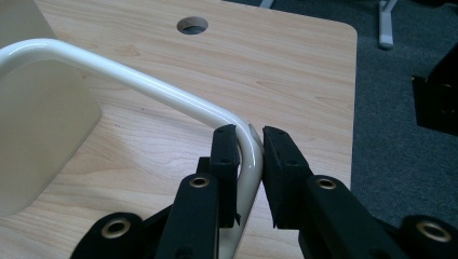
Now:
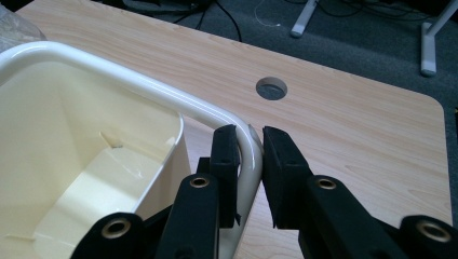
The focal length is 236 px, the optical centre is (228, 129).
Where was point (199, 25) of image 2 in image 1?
hidden
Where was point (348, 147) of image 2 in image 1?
[261, 67]
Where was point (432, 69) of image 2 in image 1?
[389, 42]
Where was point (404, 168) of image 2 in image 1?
[314, 80]
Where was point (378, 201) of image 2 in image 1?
[285, 108]
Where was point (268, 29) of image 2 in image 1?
hidden
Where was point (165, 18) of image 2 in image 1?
hidden
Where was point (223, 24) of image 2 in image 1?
hidden
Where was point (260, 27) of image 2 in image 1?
hidden
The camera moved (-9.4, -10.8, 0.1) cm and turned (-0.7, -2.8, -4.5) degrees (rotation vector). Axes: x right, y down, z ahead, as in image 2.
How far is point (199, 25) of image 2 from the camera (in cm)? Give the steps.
Match in image 1: hidden, so can't triangulate
Estimated depth: about 150.3 cm
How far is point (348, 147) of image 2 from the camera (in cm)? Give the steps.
Match in image 1: (261, 67)
Lens distortion: small
Corrected for the turn = (261, 67) rotated by (0.7, 2.8, 4.5) degrees = (278, 67)
Shift in y = 67 - 147 = -80 px
Pixels from centre = 67 - 129 = -62 px
Depth = (focal length * move down - pixels from centre * move ahead) / shift = (236 * (-10.8) - (-62) * 0.1) / (-80) = (-2548.8 - (-6.2)) / (-80) = -2542.6 / (-80) = 31.8 cm
